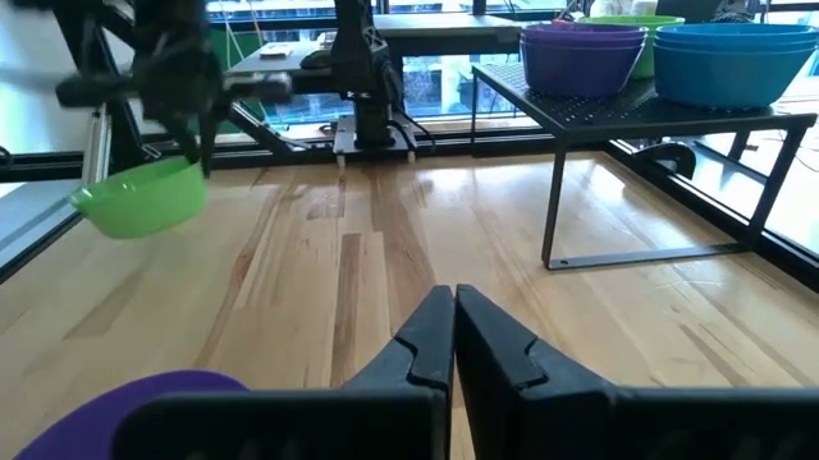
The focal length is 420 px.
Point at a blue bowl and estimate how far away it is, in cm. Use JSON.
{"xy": [704, 78], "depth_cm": 34.3}
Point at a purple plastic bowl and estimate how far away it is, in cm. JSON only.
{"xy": [570, 72], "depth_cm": 39.4}
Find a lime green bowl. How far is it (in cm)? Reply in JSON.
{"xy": [149, 197], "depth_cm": 37.9}
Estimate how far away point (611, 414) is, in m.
0.036
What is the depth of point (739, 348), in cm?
30.0
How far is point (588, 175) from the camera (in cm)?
57.8
